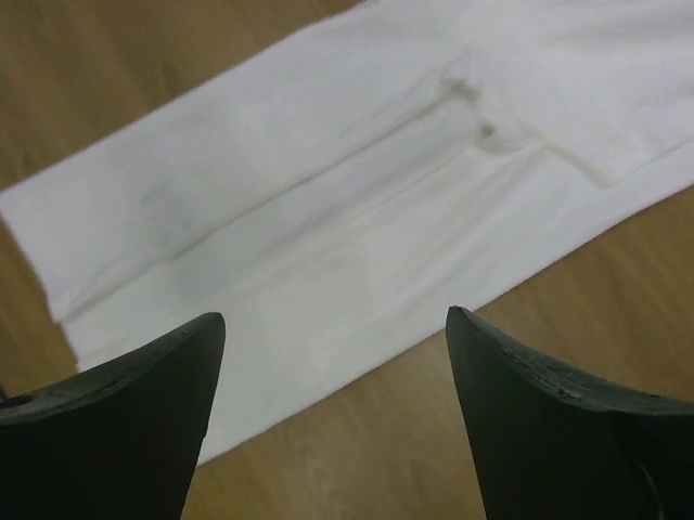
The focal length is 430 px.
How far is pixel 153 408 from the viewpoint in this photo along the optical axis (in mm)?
96

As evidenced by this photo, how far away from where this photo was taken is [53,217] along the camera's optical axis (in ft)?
1.13

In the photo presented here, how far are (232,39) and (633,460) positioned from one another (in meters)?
0.38

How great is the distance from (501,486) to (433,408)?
0.25 m

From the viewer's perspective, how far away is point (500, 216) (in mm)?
335

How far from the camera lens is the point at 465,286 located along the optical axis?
0.33 metres

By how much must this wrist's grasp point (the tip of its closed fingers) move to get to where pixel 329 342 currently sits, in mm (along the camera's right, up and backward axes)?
(-10, -43, -187)

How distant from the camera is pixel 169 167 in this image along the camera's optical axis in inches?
13.52

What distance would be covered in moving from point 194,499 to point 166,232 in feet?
0.70

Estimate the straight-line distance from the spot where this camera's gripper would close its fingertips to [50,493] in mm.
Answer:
95

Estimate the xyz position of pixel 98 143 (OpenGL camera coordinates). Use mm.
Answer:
(-205, 98, -346)

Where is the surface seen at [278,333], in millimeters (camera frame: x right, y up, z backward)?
(-56, -55, -338)

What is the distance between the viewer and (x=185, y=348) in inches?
4.54

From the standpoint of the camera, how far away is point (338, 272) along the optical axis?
0.34 metres

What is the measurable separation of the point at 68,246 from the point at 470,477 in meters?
0.37

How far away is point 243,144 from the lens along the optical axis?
342 millimetres

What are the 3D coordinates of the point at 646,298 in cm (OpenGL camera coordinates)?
(23.4, -2.8, -33.3)

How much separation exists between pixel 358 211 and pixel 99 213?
0.689 ft

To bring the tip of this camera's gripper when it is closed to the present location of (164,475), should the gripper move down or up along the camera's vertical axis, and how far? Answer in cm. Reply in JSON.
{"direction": "down", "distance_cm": 3.1}

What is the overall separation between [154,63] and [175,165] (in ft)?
0.28

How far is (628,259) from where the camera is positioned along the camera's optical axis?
0.33 m

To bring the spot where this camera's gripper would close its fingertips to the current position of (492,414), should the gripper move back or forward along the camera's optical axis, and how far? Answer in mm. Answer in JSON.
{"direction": "back", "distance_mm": 45}
